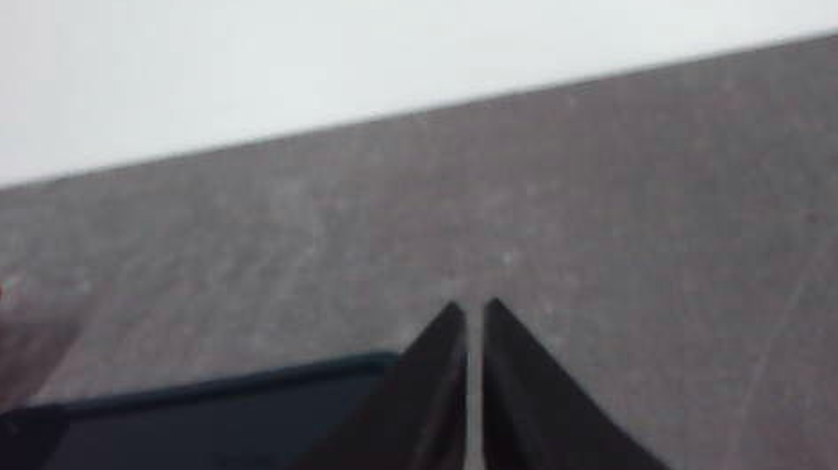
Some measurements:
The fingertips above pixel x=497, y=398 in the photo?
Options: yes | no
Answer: yes
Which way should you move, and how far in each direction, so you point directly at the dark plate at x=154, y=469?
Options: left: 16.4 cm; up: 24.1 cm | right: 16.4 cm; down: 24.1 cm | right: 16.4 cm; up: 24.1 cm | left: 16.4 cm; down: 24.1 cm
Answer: left: 16.4 cm; down: 24.1 cm
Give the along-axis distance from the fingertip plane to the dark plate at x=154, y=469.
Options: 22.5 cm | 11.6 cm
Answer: 22.5 cm
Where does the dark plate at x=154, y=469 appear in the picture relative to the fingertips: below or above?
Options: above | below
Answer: below
